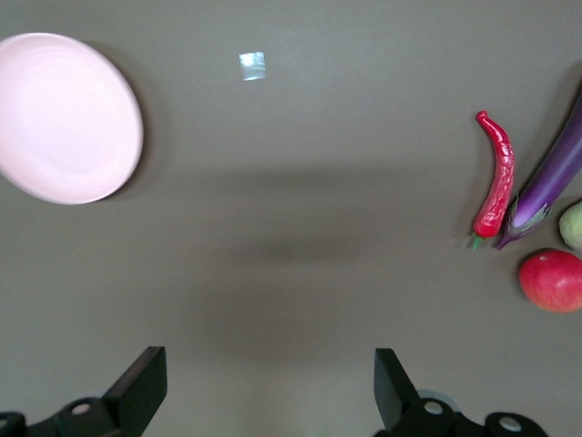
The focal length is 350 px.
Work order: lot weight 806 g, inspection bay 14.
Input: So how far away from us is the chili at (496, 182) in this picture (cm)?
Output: 44.0 centimeters
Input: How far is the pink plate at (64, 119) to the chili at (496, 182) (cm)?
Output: 55.2 centimeters
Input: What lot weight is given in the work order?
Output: 806 g
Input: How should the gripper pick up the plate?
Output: Gently, by its rim.
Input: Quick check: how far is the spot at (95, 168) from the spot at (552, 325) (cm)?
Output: 68.6 centimeters
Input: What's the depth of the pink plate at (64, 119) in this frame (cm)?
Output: 44.4 centimeters
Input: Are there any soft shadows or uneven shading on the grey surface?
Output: Yes, there are soft shadows beside the objects and a darker blurry patch around the middle of the surface.
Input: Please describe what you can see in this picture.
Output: A grey surface is seen from above, with a pale pink plate at the left and a small shiny square near the top. At the right are a red chili, a purple eggplant, a round red fruit and part of a round green item. Two black gripper fingers reach in from the bottom edge.
